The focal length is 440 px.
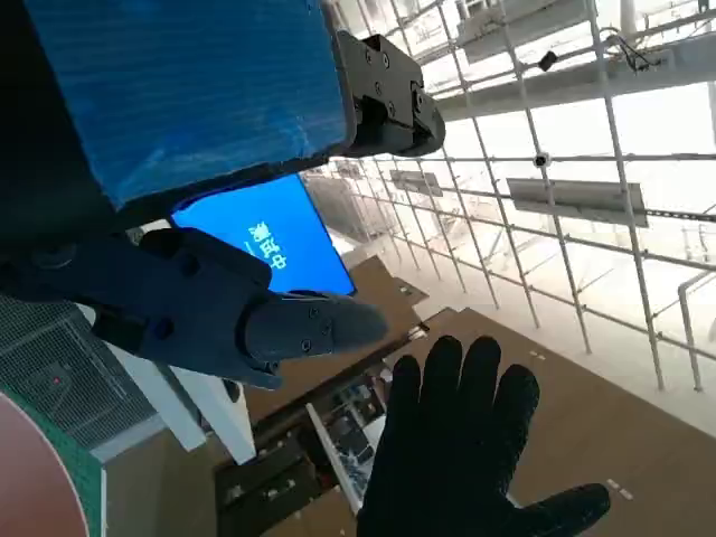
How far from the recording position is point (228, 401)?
3.746 feet

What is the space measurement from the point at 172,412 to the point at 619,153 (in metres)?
2.77

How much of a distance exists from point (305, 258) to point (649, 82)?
2.08 meters

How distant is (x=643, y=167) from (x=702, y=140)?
35.9cm

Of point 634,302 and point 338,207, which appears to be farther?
point 338,207

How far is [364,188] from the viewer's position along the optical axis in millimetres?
5344

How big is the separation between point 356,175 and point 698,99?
11.803 ft

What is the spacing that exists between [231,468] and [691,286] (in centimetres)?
306.9

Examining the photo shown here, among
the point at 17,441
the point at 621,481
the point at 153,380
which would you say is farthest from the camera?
the point at 621,481

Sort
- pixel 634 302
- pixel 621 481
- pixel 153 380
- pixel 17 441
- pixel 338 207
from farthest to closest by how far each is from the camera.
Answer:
pixel 338 207 > pixel 634 302 > pixel 621 481 > pixel 153 380 > pixel 17 441

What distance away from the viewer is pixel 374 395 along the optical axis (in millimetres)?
3120

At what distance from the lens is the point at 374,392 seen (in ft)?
10.27

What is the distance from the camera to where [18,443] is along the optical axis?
288mm

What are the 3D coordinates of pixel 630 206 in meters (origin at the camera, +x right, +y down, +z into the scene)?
(1.709, -0.406, 2.715)

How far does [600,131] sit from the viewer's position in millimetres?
2667

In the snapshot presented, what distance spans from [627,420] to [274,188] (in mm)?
2317

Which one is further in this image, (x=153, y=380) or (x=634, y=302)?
(x=634, y=302)

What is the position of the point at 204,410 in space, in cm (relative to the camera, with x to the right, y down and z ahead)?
(-36.6, 33.3, 105.0)

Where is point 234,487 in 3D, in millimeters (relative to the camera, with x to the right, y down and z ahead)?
(-768, 1357, 2739)

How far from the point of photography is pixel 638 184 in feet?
8.55

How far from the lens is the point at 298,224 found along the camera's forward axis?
104.8 centimetres

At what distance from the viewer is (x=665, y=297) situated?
2.77 m

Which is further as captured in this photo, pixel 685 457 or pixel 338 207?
pixel 338 207
